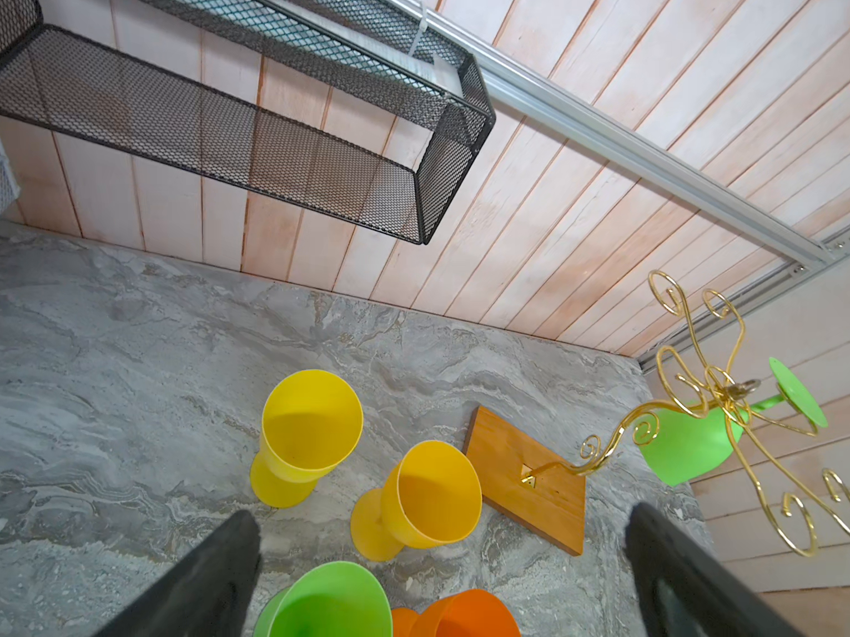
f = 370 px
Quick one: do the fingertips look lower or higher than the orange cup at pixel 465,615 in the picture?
higher
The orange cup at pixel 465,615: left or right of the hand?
right
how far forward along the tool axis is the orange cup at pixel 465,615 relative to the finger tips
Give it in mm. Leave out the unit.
124
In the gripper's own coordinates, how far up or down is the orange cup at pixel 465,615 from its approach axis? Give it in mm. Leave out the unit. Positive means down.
286
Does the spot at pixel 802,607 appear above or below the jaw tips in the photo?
below
